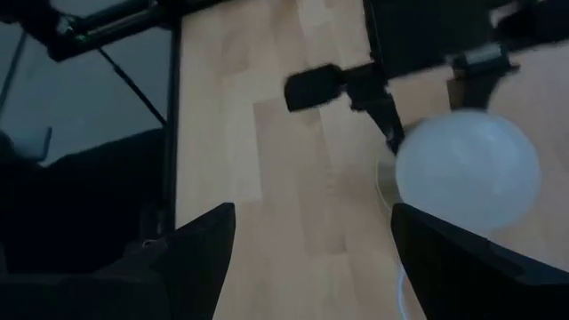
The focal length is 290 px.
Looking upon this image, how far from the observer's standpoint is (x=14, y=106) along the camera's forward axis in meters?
0.544

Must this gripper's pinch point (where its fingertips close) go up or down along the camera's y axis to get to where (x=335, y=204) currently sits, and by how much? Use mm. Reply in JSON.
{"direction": "down", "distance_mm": 29}

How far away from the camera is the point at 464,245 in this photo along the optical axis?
0.230ft

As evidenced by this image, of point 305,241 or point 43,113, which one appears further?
point 43,113

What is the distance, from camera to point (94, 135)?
0.456 m

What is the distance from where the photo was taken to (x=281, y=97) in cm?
38.9

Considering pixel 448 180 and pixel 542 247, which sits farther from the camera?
pixel 542 247

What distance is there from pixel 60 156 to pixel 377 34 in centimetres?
52.2

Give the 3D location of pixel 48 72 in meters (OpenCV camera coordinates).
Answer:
(-0.458, -0.172, 0.552)

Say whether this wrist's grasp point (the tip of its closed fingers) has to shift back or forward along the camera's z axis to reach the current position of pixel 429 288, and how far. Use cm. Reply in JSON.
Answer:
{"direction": "back", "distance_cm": 2.7}

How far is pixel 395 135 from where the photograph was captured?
0.209 meters

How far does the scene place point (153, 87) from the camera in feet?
1.518

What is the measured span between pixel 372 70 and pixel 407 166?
3.18 inches

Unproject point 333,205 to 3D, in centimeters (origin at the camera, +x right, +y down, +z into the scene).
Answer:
(5.2, 4.8, 31.7)

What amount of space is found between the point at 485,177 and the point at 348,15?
1.164 ft

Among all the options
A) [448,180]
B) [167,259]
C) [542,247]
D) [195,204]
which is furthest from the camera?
[195,204]

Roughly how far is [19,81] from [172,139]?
41.7cm

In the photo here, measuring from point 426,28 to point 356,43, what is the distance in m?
0.280

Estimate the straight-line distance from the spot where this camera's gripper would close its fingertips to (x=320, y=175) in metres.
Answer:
0.227

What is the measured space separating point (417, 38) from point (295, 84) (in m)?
0.089

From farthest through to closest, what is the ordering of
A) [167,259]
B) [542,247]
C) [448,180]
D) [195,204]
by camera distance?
1. [195,204]
2. [542,247]
3. [448,180]
4. [167,259]

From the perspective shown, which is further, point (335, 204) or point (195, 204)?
point (195, 204)

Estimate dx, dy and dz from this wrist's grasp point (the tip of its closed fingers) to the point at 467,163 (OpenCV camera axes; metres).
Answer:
(0.071, -0.018, 0.021)

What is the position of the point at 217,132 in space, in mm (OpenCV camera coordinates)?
(-94, -41, 397)

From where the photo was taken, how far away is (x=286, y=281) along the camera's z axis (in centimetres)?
30.2

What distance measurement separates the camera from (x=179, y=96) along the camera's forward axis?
17.44 inches

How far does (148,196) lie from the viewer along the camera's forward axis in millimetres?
383
